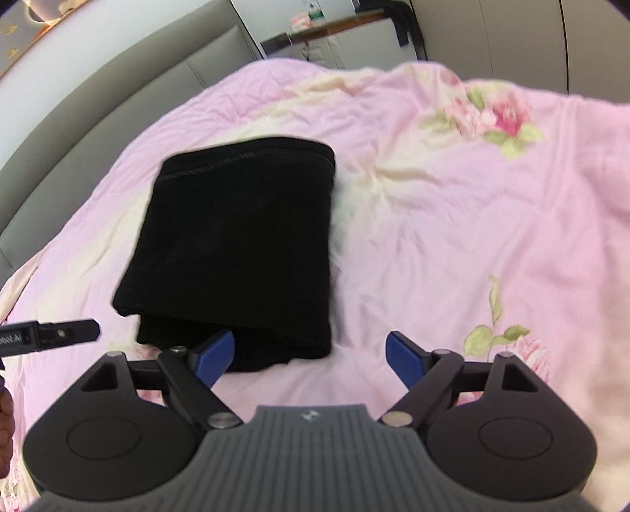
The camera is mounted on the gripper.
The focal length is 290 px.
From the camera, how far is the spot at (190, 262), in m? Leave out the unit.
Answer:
0.278
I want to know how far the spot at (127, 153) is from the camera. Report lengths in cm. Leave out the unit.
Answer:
88.5
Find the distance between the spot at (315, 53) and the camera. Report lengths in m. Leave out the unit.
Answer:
1.300
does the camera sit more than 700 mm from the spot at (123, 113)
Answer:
yes
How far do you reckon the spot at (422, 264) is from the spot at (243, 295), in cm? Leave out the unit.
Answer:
17.7
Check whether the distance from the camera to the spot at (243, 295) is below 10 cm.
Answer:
no
